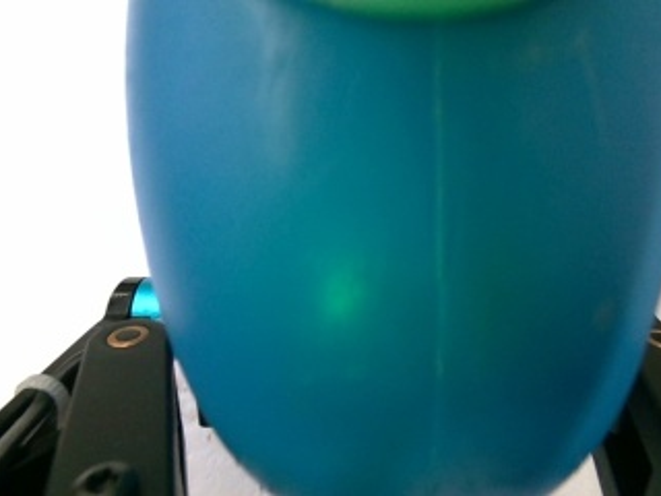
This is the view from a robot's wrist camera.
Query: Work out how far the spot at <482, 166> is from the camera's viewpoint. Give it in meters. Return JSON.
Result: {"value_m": 0.056}
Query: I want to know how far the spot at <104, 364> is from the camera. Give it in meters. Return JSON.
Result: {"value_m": 0.072}
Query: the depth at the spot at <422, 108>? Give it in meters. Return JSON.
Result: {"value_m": 0.055}
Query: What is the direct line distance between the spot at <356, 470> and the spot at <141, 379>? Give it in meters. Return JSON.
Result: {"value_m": 0.035}
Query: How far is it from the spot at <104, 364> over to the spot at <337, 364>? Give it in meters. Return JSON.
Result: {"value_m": 0.039}
